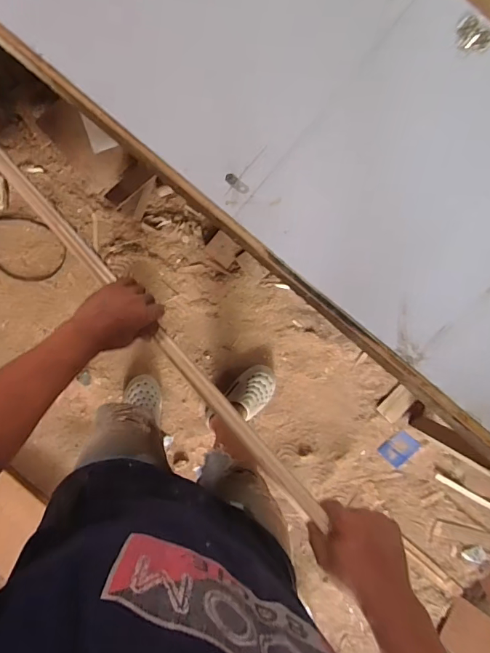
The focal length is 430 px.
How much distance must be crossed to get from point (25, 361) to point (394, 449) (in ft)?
4.470

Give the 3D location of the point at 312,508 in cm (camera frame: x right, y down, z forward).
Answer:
(7.7, 22.6, 57.3)

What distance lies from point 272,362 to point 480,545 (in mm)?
924

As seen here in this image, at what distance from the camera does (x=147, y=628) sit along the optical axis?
0.268 metres

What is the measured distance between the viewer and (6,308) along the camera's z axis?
137.5 centimetres

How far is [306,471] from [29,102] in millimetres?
1555

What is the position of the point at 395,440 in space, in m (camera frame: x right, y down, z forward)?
(0.477, 0.371, 1.546)

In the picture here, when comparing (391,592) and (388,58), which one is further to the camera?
(388,58)

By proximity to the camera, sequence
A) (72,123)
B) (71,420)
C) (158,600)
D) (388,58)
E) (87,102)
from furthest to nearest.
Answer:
(71,420) > (72,123) > (388,58) > (87,102) > (158,600)

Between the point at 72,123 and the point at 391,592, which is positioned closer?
the point at 391,592

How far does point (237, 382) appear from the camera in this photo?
1.486 metres

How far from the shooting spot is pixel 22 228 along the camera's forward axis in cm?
135.5

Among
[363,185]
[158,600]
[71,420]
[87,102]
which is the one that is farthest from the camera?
[71,420]

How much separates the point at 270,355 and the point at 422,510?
74.1 centimetres

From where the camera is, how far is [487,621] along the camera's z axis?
5.133ft

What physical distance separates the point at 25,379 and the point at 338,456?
4.211 feet

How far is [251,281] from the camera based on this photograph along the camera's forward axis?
4.785ft

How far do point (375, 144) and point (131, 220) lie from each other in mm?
887

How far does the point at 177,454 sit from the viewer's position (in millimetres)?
1507

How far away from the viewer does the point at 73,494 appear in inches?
22.65

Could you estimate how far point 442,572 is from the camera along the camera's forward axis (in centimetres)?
163.9

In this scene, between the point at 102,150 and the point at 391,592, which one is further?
the point at 102,150

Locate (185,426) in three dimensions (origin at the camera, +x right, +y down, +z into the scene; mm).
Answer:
(-224, 344, 1503)
